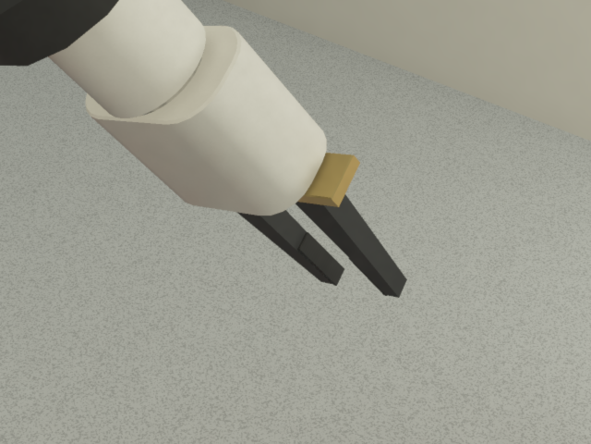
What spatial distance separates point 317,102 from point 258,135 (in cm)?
286.3

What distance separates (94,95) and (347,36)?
326.8 cm

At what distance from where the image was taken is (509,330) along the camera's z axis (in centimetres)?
224.9

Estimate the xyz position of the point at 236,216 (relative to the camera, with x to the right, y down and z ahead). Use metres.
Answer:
(-0.150, -0.013, 2.603)

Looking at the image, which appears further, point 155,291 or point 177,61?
point 155,291

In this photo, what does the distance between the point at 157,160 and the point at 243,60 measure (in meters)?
0.057

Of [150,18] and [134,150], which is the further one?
[134,150]

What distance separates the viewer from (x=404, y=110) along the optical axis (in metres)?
3.160

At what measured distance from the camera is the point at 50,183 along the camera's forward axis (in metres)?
2.707

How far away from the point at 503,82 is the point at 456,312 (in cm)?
111.5

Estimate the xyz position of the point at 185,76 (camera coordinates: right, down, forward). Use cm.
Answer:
(-3.6, -4.8, 33.5)

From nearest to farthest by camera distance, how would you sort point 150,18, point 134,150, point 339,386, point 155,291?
point 150,18 < point 134,150 < point 339,386 < point 155,291

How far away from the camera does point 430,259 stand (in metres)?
2.473

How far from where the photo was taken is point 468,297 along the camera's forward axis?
2.348 metres

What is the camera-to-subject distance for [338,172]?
366 mm

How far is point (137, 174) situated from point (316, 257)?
7.747 ft

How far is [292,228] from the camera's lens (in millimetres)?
439

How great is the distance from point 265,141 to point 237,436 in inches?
65.23

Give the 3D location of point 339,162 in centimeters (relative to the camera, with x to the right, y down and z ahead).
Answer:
(1.6, -2.2, 36.8)

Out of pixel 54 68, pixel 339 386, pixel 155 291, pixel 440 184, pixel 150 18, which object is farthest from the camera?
pixel 54 68

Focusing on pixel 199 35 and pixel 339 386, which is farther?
pixel 339 386

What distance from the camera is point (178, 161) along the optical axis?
36.1 centimetres

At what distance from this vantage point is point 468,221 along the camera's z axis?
103.40 inches
